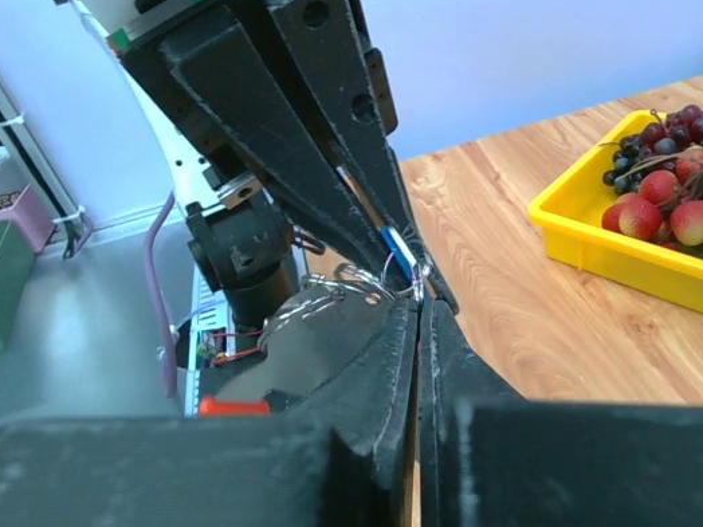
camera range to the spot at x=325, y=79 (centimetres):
16.7
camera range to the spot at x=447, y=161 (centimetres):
78.2
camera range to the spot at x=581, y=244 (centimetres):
51.8
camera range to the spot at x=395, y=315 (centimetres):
12.9
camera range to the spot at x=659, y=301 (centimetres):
49.6
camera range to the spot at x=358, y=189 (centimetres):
18.6
